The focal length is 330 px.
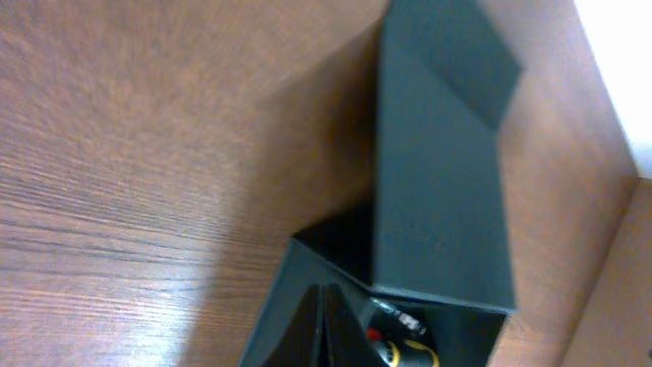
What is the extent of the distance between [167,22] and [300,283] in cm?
16.3

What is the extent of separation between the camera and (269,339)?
0.718 feet

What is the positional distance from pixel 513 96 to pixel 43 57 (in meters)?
0.393

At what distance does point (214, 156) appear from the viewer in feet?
0.609

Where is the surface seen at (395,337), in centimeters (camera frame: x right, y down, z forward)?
(6.2, 13.9, 29.7)

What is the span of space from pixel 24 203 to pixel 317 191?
15.5 centimetres

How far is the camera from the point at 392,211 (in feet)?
0.624

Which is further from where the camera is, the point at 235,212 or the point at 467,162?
the point at 467,162

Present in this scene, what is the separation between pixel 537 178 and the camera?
444mm

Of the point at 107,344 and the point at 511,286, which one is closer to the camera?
the point at 107,344

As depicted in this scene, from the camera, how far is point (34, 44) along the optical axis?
132 mm

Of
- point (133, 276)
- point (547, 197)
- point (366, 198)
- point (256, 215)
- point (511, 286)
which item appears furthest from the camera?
point (547, 197)

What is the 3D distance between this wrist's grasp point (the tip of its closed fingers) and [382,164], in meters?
0.114

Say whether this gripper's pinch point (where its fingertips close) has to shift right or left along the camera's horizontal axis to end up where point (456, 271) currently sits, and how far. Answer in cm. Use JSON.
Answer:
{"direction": "right", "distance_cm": 9.0}

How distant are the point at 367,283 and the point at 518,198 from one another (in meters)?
0.342

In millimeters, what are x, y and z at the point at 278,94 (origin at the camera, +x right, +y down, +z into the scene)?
(-29, -54, 199)

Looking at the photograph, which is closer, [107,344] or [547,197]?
[107,344]

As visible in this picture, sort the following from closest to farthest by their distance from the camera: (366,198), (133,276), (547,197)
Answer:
(133,276)
(366,198)
(547,197)

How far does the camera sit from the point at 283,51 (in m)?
0.194

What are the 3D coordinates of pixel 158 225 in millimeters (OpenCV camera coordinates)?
(-91, 22, 177)

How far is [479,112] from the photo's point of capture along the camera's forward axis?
324 mm

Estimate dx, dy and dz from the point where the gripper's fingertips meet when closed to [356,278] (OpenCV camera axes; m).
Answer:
(0.017, 0.017, 0.082)

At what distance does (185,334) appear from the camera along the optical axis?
20.1cm

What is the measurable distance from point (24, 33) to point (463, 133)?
285 mm

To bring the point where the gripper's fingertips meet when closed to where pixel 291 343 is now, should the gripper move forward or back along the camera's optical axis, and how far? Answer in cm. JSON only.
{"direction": "back", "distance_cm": 3.4}

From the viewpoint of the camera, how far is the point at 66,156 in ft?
0.483
